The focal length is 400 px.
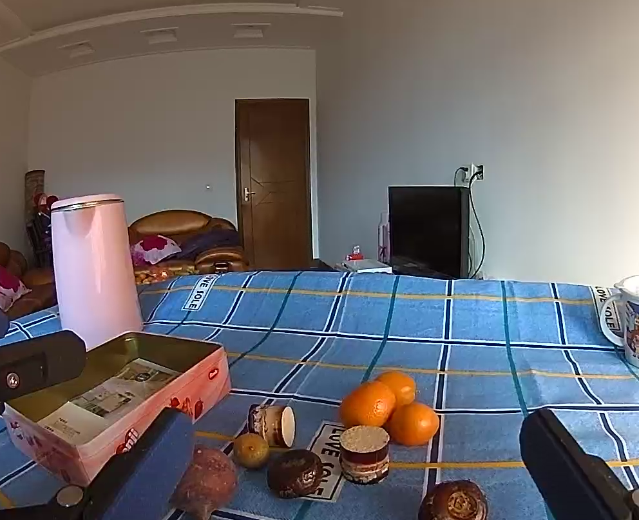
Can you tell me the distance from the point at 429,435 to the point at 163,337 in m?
0.29

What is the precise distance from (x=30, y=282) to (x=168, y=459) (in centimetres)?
358.0

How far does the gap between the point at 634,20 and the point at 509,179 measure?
35.79 inches

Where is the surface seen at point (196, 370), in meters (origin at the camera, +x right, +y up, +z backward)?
(-0.113, -0.097, -0.337)

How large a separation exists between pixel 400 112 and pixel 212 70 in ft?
8.89

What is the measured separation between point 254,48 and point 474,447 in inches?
192.26

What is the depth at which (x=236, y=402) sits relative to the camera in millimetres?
359

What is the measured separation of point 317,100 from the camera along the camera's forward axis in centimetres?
444.2

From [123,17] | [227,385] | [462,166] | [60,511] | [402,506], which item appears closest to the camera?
[60,511]

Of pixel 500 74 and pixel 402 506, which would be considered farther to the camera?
pixel 500 74

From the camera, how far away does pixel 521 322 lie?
46.4 centimetres

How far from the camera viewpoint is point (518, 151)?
1.49m

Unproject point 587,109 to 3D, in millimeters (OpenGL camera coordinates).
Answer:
(926, 565, -1098)

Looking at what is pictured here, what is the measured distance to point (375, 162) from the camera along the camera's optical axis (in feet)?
9.76

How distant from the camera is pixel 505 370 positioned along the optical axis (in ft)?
1.25

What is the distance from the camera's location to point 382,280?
572 millimetres

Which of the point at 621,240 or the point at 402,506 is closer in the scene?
the point at 402,506

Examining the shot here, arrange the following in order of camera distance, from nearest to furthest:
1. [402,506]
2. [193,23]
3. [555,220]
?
[402,506]
[555,220]
[193,23]

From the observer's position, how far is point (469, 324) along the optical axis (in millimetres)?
481

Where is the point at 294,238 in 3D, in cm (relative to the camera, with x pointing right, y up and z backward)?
(-30.1, 26.2, -479.7)

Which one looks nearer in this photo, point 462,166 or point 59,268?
point 59,268

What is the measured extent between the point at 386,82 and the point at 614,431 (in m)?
2.83

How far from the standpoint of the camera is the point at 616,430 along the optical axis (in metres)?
0.24
